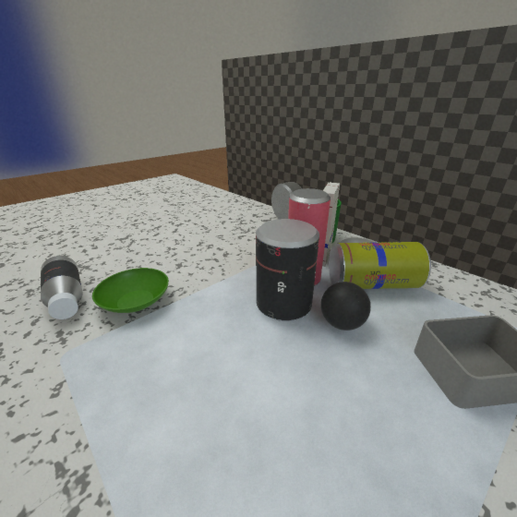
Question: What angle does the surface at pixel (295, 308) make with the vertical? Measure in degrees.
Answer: 0

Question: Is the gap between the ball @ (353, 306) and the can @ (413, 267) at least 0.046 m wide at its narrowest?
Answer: nope

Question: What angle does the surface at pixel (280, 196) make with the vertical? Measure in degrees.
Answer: 0

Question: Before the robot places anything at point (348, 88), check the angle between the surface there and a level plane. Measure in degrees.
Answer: 90

